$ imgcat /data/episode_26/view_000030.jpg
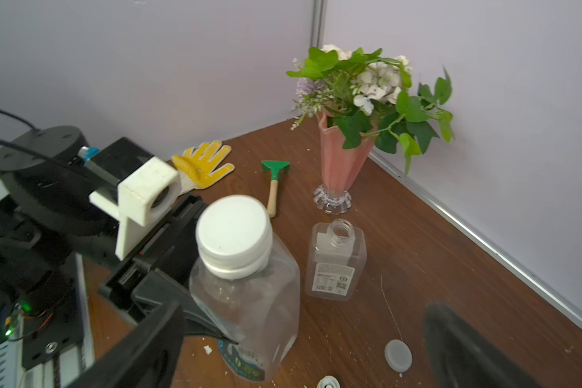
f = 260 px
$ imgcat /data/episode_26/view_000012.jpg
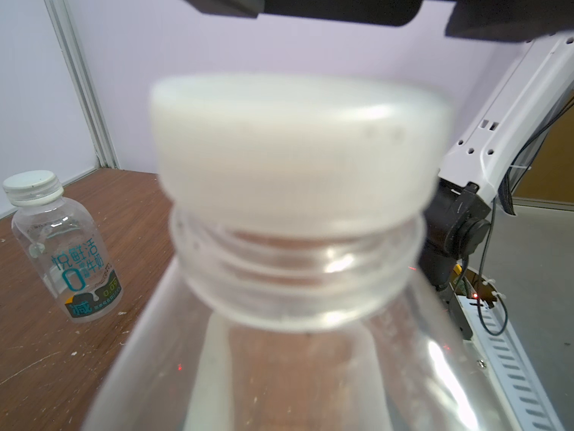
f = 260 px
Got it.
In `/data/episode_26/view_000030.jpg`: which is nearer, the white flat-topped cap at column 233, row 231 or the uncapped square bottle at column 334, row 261 The white flat-topped cap, by the look of it.
